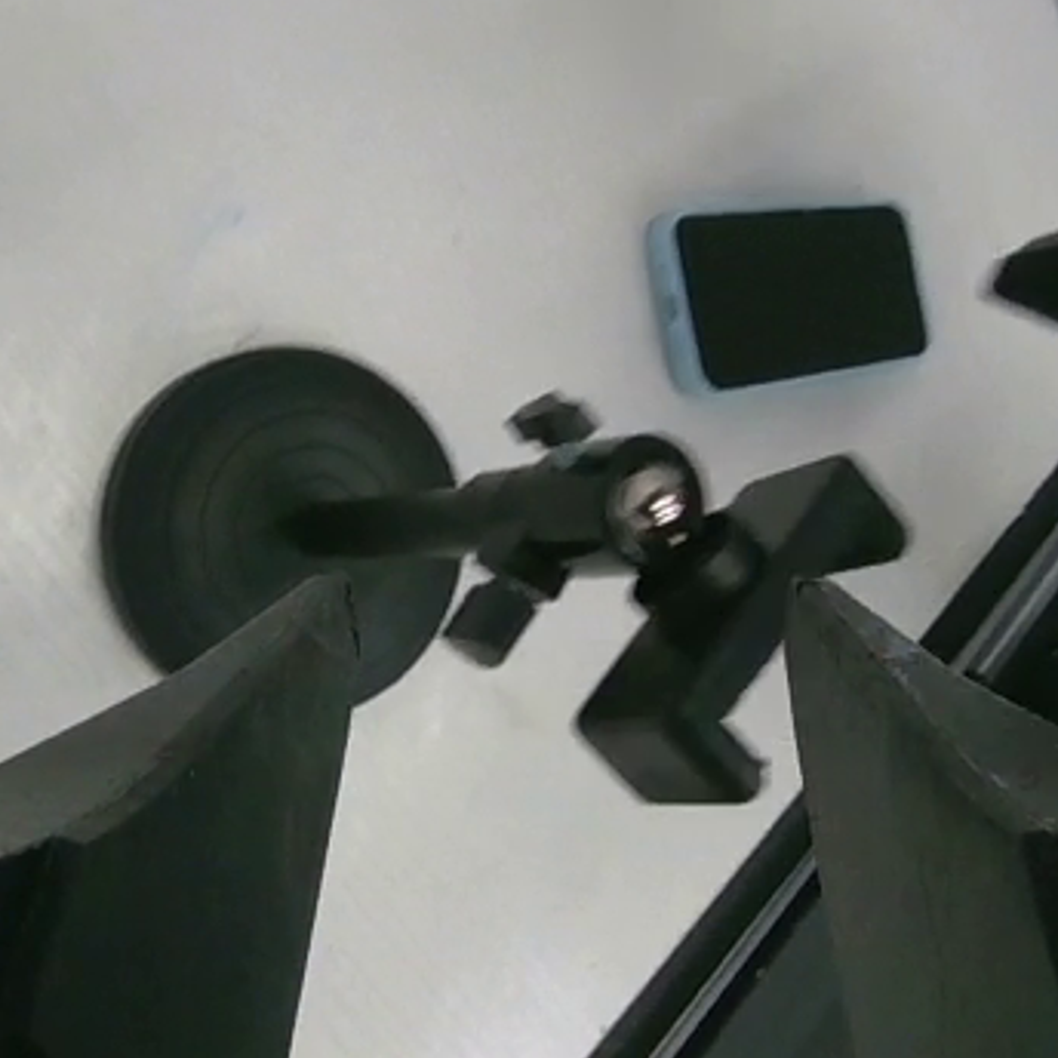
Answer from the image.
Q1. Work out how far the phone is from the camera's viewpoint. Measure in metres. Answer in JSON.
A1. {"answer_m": 0.495}

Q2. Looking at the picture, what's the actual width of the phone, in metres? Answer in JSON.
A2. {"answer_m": 0.068}

